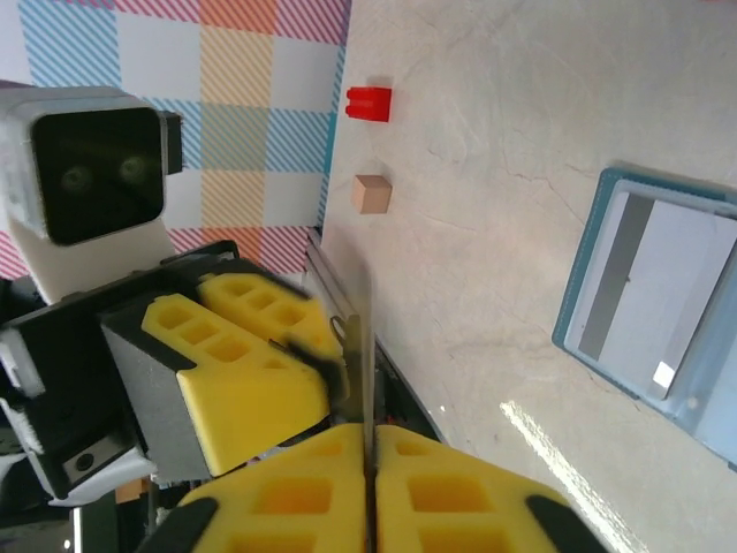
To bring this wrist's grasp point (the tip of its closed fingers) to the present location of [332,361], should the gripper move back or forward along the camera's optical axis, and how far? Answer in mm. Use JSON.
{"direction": "forward", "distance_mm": 38}

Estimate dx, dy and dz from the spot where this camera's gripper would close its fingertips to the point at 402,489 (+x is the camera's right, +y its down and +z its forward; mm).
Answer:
(4, -4, -27)

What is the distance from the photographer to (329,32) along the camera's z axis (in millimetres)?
583

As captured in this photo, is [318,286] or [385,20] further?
[318,286]

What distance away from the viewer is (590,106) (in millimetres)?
240

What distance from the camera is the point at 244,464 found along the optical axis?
0.132 meters

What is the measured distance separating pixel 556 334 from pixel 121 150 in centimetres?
23.7

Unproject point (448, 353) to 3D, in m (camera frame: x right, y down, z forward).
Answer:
(0.072, 0.063, 0.379)

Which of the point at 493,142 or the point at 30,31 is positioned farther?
the point at 30,31

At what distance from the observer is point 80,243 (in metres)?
0.156

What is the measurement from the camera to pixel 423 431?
0.413m

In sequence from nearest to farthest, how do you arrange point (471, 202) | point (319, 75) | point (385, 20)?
point (471, 202) < point (385, 20) < point (319, 75)

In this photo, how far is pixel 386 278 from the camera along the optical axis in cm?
47.7

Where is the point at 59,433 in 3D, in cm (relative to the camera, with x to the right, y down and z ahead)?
(-9.8, 5.0, 14.4)

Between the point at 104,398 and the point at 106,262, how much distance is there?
0.160ft

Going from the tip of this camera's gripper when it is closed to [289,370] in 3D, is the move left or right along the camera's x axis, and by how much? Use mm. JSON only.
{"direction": "left", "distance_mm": 22}

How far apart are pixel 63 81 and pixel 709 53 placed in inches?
23.07

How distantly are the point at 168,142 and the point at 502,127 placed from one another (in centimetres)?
22.4

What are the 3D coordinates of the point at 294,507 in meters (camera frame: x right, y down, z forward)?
(-0.011, 0.036, 0.071)

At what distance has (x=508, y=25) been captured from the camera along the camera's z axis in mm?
293

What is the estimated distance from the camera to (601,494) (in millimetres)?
249

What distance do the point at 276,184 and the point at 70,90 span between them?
0.525 m

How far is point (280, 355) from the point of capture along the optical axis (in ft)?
0.429

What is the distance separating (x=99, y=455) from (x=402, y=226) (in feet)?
1.079

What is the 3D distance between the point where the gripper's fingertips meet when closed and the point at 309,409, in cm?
4.0

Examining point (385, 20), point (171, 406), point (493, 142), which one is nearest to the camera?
point (171, 406)

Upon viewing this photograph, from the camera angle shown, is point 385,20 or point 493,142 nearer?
point 493,142
